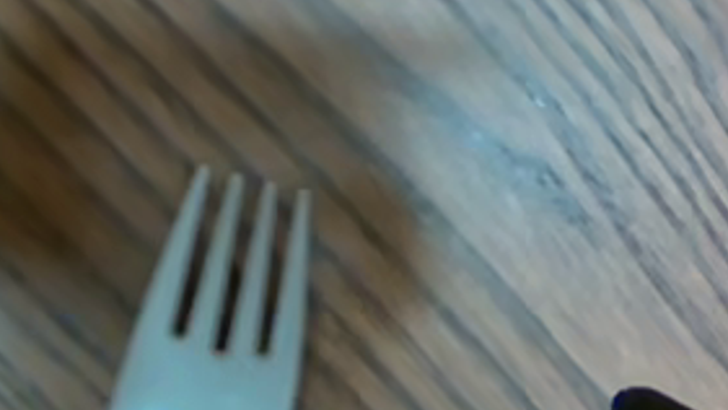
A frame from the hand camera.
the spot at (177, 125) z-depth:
4.7 inches
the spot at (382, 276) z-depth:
5.3 inches
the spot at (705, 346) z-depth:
6.0 inches
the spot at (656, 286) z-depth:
5.7 inches
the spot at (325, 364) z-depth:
5.4 inches
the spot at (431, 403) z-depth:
5.6 inches
